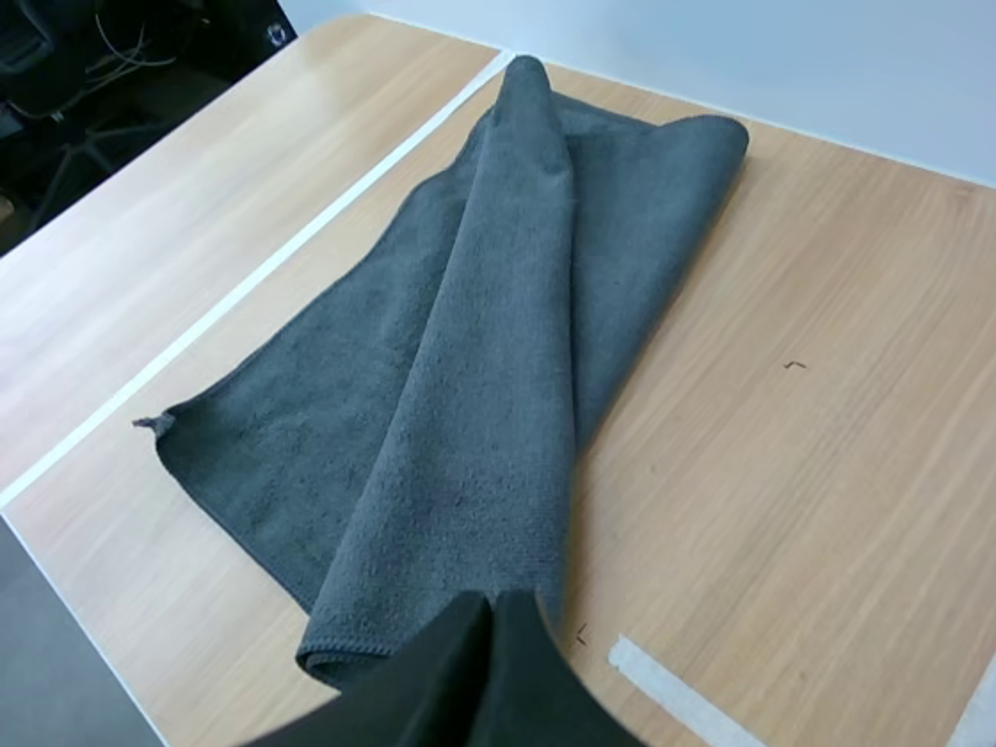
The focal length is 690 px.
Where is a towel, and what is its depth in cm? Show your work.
Location: (482, 356)
Edge pixels: (284, 587), (745, 133)
Size in the image = sqrt((745 - 284)^2 + (587 - 133)^2) = 647 px
Actual size ≈ 33.5 cm
Depth = focal length * actual size / size in the image = 690 * 33.5 / 647 = 35.7 cm
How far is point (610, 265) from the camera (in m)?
0.362
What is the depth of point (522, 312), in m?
0.340
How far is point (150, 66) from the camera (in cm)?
202.3
